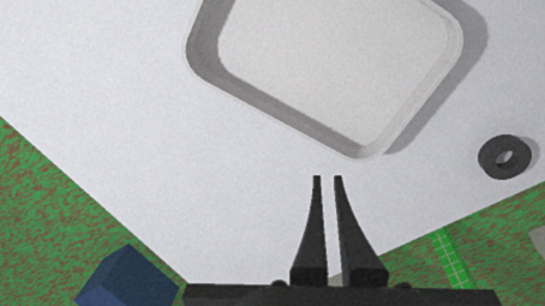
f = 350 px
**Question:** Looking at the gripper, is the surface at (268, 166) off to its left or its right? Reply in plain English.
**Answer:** I'd say left.

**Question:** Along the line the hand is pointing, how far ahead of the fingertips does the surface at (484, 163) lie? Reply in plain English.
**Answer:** Approx. 0.311 m.

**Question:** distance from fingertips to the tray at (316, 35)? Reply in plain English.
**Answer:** Roughly 0.335 m.

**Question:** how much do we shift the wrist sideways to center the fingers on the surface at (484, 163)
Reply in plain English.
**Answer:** For the surface at (484, 163): 0.256 m to the right.

